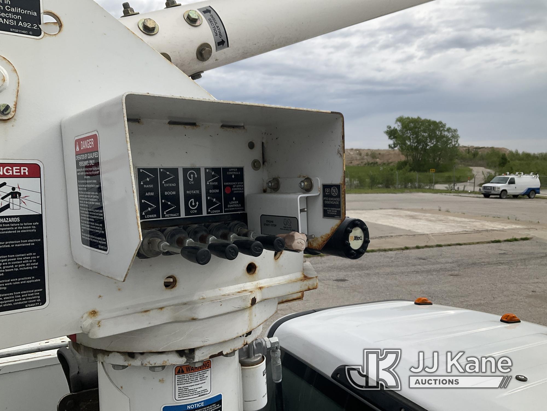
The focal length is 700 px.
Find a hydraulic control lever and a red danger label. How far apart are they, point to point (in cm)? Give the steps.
Hydraulic control lever: pixel (187, 240), depth ≈ 138.4 cm
Red danger label: pixel (90, 193), depth ≈ 136.5 cm
Gap in the image plane ≈ 20.9 cm
Depth gap = 138.4 − 136.5 = 1.9 cm
Total distance = √(gap in the image plane² + depth gap²) = √(20.9² + 1.9²) = 21.0 cm
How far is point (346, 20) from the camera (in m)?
1.509
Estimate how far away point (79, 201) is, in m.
1.372
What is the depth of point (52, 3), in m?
1.376
